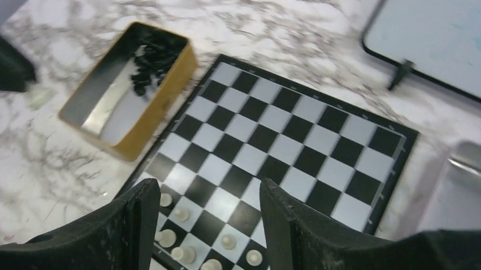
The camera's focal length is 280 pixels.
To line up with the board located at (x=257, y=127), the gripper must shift right.
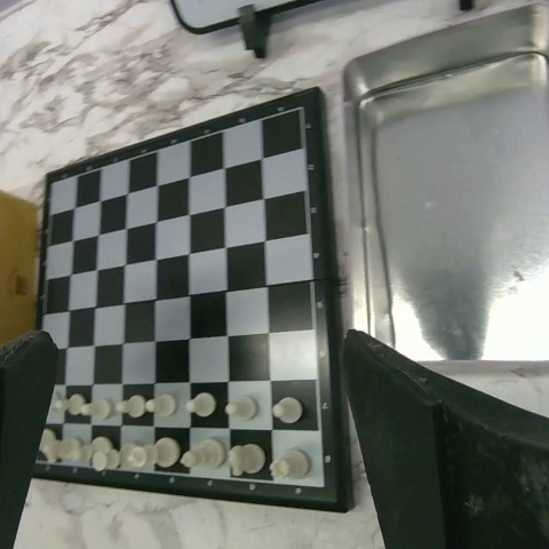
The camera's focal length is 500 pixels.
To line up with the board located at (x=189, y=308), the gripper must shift left.
